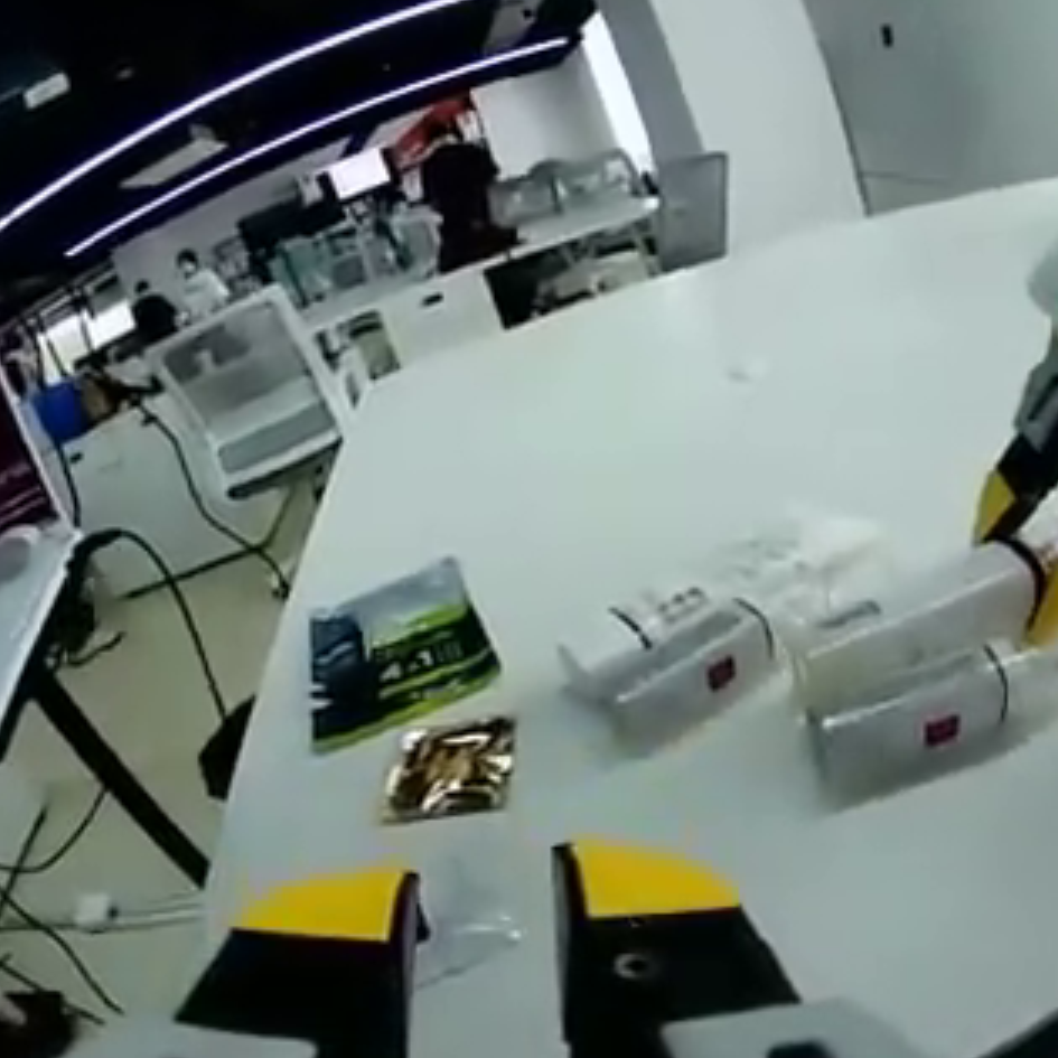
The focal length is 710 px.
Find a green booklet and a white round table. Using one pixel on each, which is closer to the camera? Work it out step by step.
Green booklet: at (398, 649), depth ≈ 44.4 cm
White round table: at (743, 391), depth ≈ 61.0 cm
Depths: 44.4 < 61.0
Closer to the camera: green booklet
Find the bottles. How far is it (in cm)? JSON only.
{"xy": [925, 683], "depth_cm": 23.5}
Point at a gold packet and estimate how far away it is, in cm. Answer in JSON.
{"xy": [451, 770], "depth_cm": 33.7}
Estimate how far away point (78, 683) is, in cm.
239.6
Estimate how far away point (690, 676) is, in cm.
30.7
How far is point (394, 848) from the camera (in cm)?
30.5
